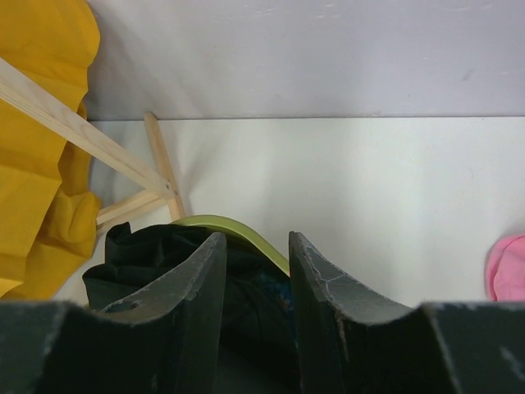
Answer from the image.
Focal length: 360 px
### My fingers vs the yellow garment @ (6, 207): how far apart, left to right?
My estimate is 9.1 in left.

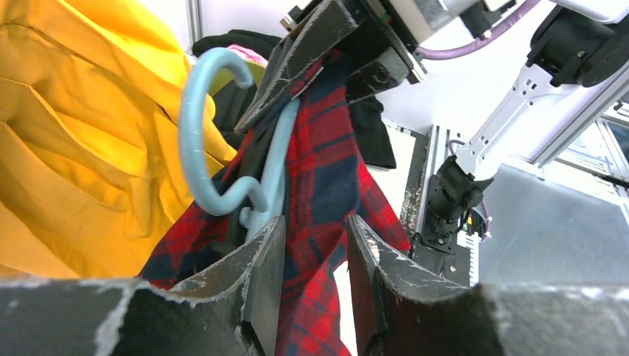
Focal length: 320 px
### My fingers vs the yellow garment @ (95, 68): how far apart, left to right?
My estimate is 7.0 in left.

